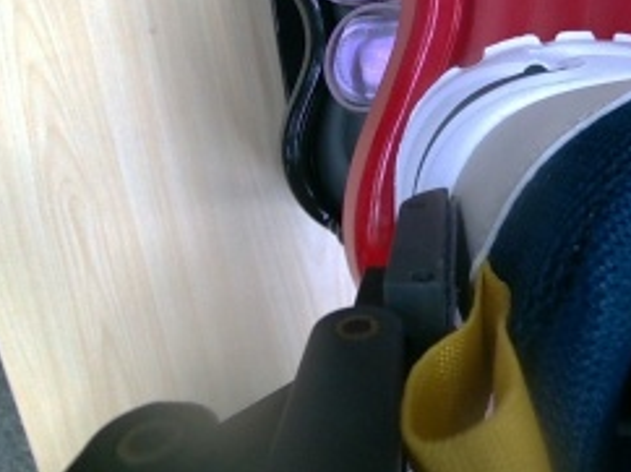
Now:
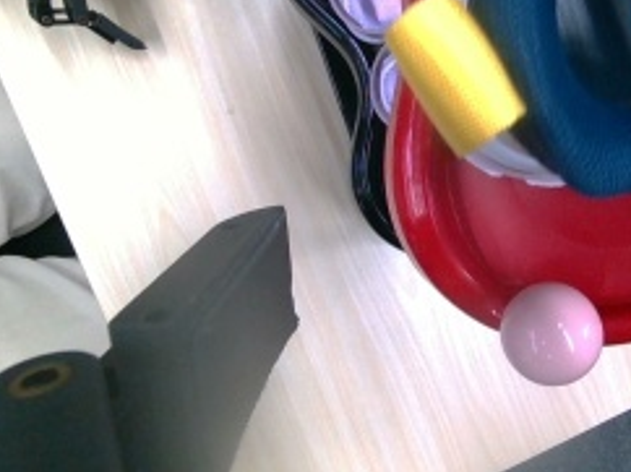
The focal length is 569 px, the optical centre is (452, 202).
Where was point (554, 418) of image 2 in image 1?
hidden
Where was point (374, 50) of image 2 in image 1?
[335, 12]
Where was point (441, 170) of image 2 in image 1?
hidden
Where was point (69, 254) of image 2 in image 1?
out of view
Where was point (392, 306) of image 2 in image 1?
[296, 271]
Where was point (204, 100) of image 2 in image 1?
[123, 11]
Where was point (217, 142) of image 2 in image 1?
[131, 61]
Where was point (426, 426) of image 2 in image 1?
hidden
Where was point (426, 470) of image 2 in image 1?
hidden
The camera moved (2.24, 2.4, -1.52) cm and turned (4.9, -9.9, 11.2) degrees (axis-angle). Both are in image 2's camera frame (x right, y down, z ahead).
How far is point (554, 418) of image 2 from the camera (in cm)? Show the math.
In image 1: hidden, so can't triangulate
Depth ≈ 54.1 cm
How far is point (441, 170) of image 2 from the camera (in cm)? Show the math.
In image 1: hidden, so can't triangulate
Depth ≈ 19.6 cm
